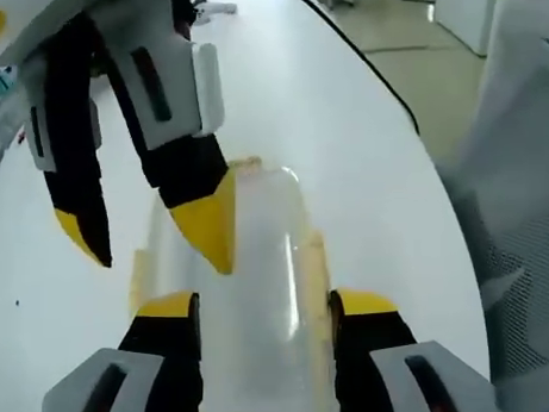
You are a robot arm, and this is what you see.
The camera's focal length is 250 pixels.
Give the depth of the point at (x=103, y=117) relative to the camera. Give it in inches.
15.5
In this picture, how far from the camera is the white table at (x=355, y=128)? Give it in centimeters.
26.4
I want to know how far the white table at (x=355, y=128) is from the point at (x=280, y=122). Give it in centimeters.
8.9
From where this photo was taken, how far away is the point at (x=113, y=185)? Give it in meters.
0.291
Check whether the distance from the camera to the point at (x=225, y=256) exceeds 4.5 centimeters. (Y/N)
Y
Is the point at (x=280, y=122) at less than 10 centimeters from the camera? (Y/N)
N
